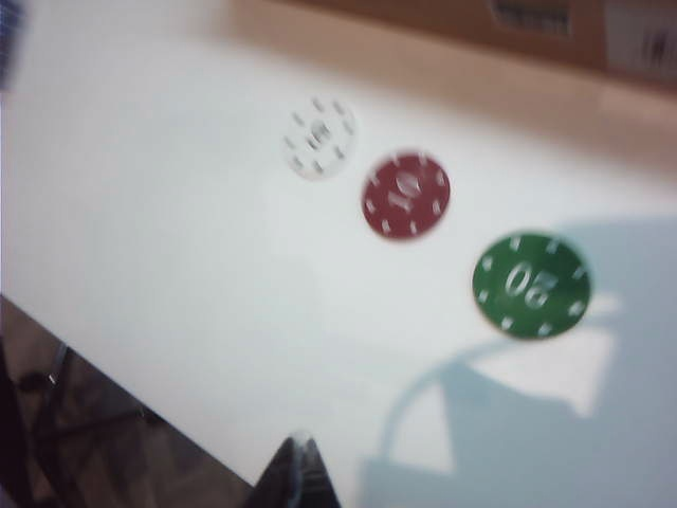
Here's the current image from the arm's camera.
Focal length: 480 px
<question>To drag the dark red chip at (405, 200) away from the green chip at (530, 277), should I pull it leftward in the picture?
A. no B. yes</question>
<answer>B.</answer>
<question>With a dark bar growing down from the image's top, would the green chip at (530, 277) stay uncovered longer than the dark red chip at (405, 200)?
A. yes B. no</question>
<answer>A.</answer>
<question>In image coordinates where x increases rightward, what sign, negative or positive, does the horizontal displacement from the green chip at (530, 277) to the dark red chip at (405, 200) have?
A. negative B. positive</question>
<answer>A.</answer>
